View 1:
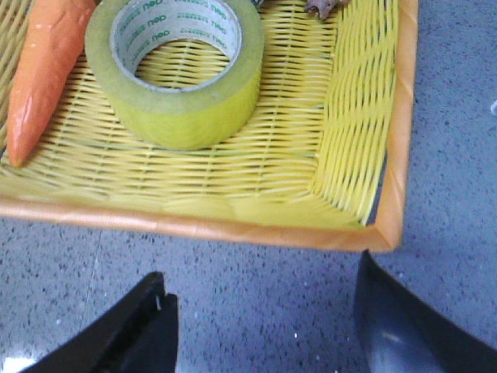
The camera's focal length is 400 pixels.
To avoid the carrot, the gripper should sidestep right.
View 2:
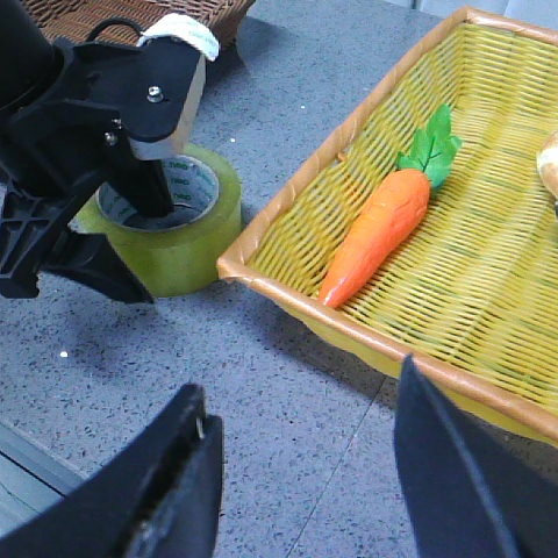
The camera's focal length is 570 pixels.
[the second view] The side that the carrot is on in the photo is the right.
